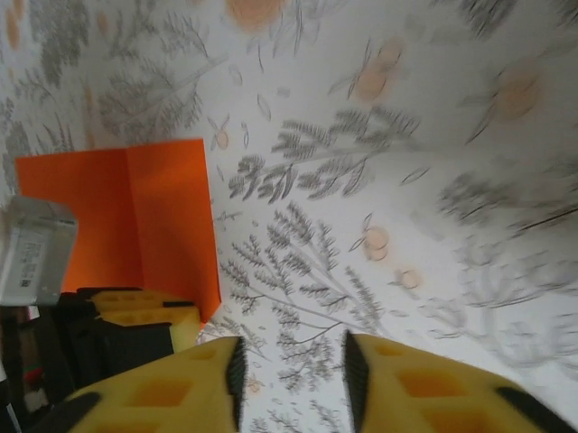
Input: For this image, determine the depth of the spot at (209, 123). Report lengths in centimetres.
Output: roughly 19.4 centimetres
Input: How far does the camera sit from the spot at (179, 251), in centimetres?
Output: roughly 23.8 centimetres
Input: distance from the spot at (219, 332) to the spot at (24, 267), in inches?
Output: roughly 4.6 inches
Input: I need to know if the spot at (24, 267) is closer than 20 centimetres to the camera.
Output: yep
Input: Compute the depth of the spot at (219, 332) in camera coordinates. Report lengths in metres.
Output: roughly 0.227 metres
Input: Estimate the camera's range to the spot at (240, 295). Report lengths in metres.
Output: roughly 0.205 metres
